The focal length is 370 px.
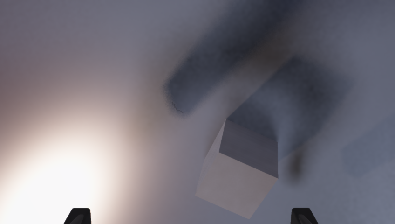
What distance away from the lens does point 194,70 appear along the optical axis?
0.530 ft

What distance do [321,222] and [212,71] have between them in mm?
99

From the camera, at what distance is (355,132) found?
162 mm

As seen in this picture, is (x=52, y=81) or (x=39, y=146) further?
(x=39, y=146)

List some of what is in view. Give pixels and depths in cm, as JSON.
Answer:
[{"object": "cube", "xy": [238, 170], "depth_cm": 15.0}]

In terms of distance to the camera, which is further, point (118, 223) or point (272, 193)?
point (118, 223)

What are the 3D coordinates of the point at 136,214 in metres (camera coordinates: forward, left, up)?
(0.212, 0.035, -0.059)

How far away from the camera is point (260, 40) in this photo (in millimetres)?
150

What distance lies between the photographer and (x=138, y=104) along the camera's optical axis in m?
0.175

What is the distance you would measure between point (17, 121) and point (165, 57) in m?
0.092

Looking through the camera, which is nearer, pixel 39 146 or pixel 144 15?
pixel 144 15

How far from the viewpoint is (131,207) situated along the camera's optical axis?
0.210 meters

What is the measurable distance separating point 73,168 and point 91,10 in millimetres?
91

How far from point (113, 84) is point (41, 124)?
0.051 meters

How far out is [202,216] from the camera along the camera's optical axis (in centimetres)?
20.4

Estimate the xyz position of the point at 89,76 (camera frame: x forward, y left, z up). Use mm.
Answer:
(173, 51, 17)

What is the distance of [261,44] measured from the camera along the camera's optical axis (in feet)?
0.493

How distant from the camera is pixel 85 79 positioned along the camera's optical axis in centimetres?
17.4
